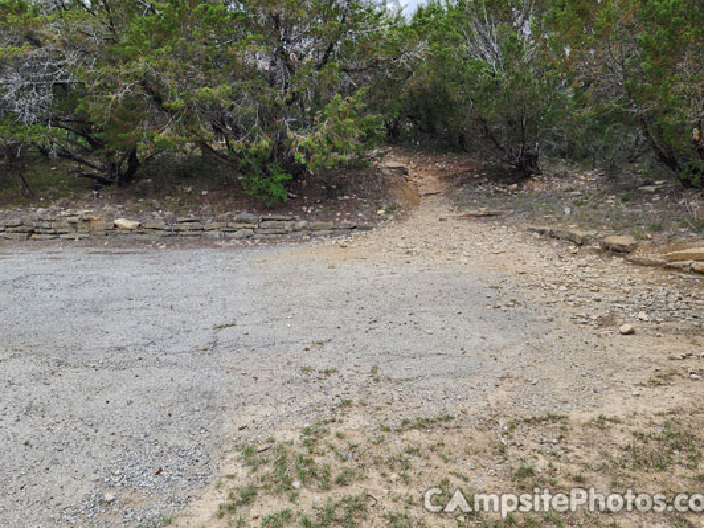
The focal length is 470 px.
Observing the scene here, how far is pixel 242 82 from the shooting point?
7.99m

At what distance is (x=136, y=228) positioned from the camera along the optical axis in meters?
8.55

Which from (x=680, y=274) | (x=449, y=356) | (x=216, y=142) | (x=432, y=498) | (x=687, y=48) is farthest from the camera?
(x=216, y=142)

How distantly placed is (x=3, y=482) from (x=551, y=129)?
1017cm

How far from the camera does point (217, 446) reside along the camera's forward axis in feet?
9.14

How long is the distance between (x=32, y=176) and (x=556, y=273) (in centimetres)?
1173

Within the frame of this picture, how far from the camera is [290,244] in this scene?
801cm

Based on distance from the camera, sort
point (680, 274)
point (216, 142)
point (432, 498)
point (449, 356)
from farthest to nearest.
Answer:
point (216, 142), point (680, 274), point (449, 356), point (432, 498)

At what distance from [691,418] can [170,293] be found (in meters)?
5.03

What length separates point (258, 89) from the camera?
8220 millimetres

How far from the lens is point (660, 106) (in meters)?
6.60

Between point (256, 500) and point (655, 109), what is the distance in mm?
7500

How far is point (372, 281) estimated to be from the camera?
19.1ft

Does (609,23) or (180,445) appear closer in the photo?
(180,445)

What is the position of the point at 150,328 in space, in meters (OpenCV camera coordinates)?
(-1.97, 0.63, 4.49)

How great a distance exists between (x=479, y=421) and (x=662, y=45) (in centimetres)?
597

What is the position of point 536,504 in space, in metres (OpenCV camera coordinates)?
(0.91, 1.19, 2.32)

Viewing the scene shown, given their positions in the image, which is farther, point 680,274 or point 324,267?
point 324,267

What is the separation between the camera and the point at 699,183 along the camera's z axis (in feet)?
23.0

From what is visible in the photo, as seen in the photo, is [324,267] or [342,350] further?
[324,267]

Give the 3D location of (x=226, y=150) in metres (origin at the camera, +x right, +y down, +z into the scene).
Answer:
(-2.58, -2.35, 9.52)

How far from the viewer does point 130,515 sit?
2263mm

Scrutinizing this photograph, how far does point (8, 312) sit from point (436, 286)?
4.68 metres
